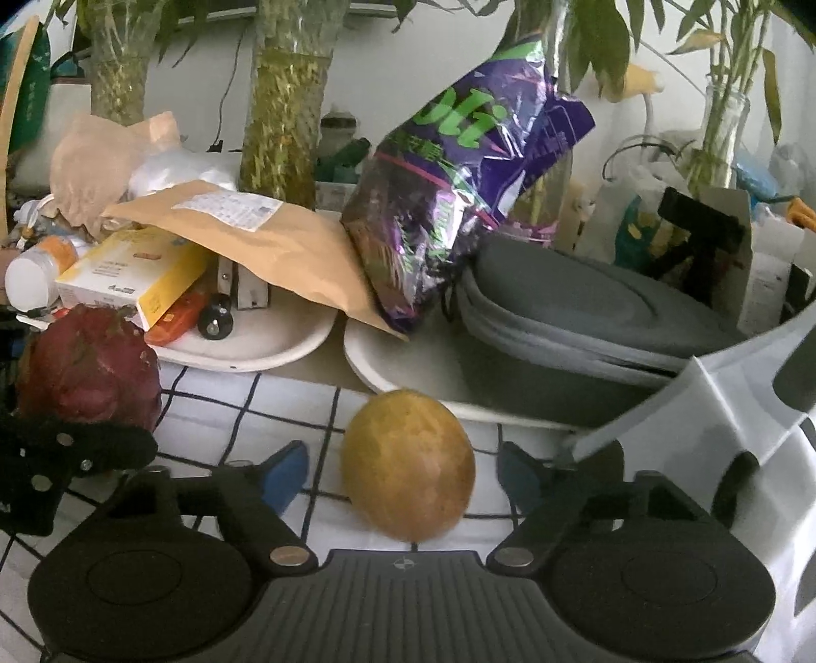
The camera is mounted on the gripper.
- Looking at the yellow-brown fruit at x=406, y=459 and the purple bag at x=443, y=180, which would measure shorter in length if you took a ruler to it?
- The yellow-brown fruit
- With respect to the yellow-brown fruit at x=406, y=459, where is the purple bag at x=443, y=180 in depth from the camera: closer or farther?
- Farther
- I need the image direction: is the purple bag at x=443, y=180 up or down from the yellow-brown fruit at x=406, y=459 in this shot?
- Up
